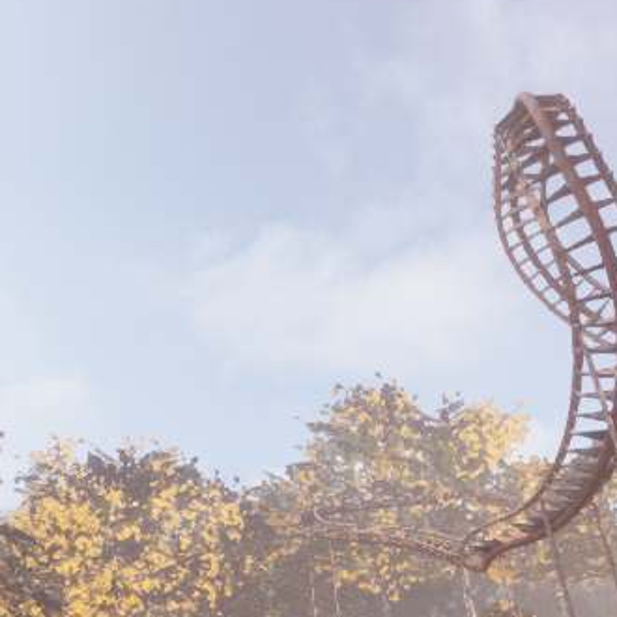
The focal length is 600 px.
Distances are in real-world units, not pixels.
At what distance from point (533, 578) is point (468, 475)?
14.1m

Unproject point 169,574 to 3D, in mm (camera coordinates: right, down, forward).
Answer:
(-15284, 29436, 60945)

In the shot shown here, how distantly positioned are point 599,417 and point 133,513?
2029 inches

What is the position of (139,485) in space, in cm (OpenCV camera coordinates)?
(-1848, 1965, 6246)

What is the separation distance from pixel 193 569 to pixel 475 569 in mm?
39111

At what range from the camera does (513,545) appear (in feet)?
82.1

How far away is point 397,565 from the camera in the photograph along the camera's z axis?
237 feet

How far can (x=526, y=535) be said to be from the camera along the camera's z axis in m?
25.1

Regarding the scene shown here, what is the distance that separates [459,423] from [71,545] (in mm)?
47634

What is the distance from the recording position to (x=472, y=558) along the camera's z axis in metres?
28.6

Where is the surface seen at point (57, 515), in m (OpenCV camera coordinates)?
(-19.39, 16.12, 43.55)

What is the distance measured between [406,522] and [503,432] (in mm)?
19071

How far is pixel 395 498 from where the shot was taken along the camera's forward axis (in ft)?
230

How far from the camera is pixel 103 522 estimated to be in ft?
195

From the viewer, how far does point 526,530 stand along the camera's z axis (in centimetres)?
2419

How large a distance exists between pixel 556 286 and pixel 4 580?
1719 inches

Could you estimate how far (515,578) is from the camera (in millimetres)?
65726

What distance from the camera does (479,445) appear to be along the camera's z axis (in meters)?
74.4
